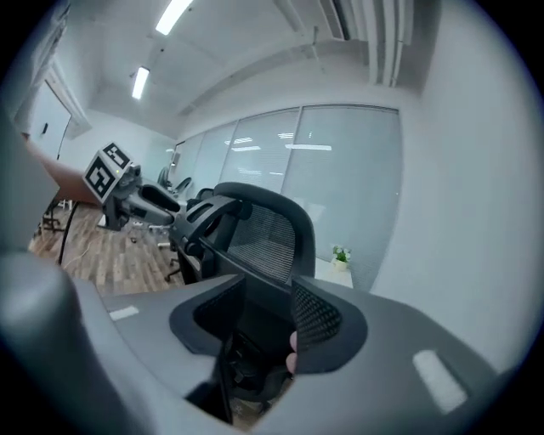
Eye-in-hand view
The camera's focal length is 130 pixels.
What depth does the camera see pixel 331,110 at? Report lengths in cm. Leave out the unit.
108.2
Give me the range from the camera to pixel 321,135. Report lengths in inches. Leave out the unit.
44.7
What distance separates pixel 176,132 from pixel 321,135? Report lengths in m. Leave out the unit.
4.543
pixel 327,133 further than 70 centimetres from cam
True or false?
True
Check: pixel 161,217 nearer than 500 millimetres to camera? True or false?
True
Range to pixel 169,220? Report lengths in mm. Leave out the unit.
207
